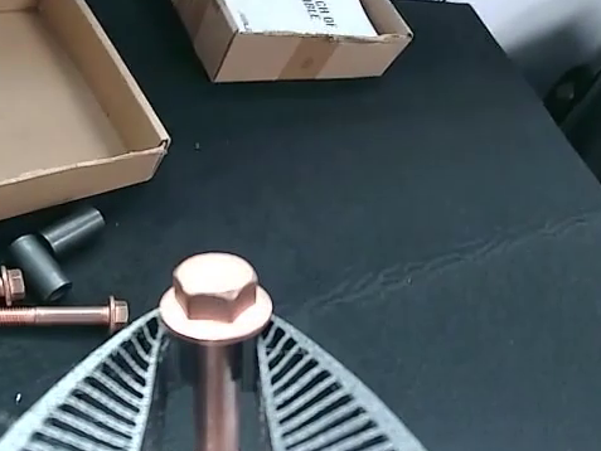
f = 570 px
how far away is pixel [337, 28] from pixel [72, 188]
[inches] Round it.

11 in.

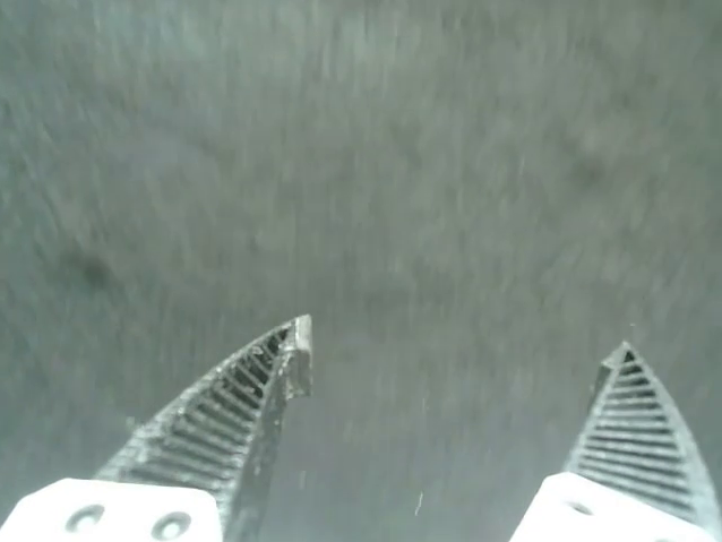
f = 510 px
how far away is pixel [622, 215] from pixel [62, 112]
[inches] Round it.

7 in.

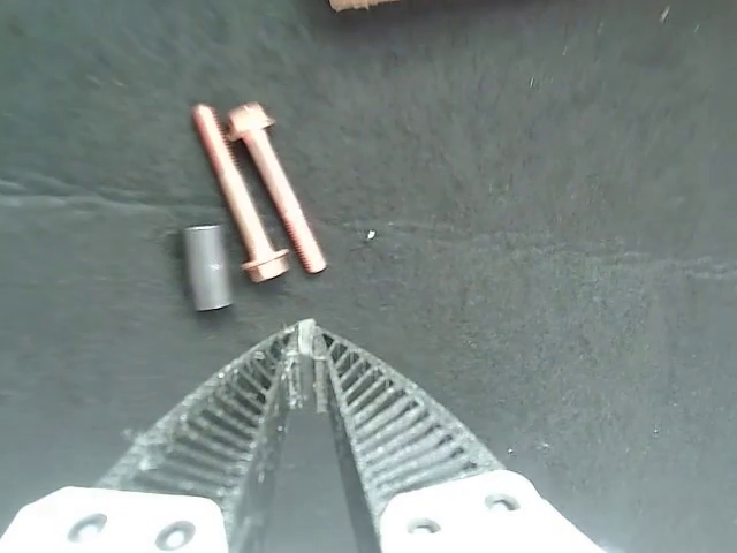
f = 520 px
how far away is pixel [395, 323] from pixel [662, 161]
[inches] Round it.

7 in.

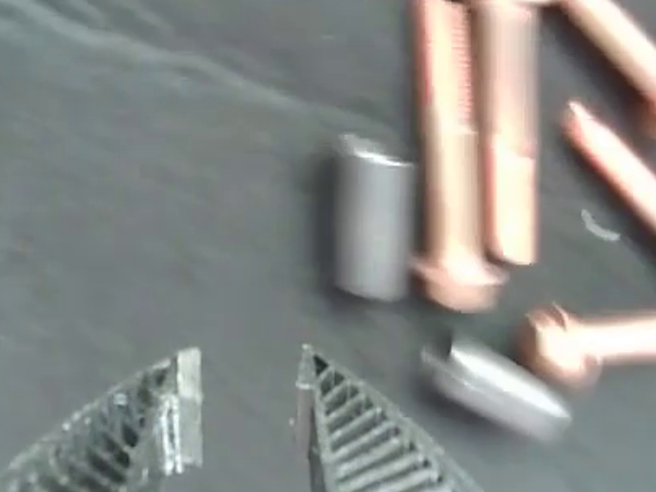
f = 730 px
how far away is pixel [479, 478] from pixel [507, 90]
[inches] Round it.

5 in.

